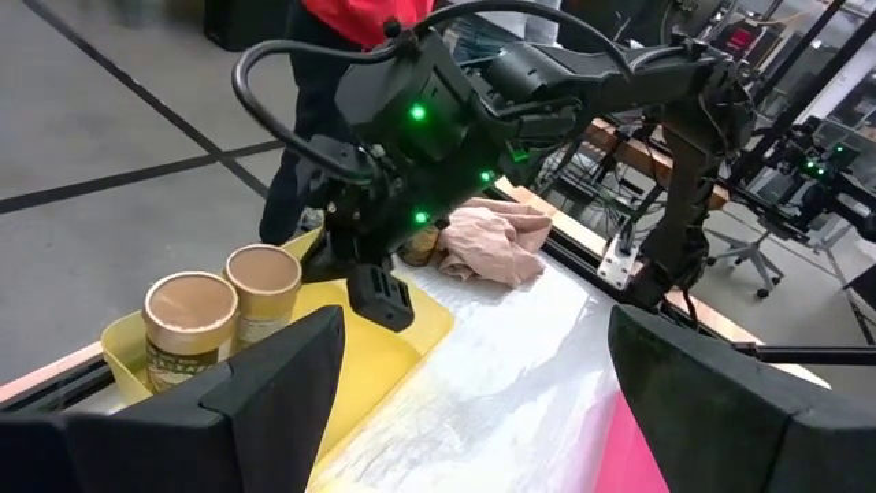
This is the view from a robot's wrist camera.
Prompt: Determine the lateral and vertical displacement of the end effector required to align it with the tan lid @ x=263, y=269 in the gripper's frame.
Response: Left: 15.7 centimeters and down: 8.3 centimeters

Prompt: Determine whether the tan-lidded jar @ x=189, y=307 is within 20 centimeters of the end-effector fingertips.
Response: No

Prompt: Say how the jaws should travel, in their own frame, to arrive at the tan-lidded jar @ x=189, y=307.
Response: Left: 18.9 centimeters, down: 8.9 centimeters and forward: 18.2 centimeters

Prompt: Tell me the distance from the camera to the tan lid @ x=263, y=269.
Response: About 36.4 centimeters

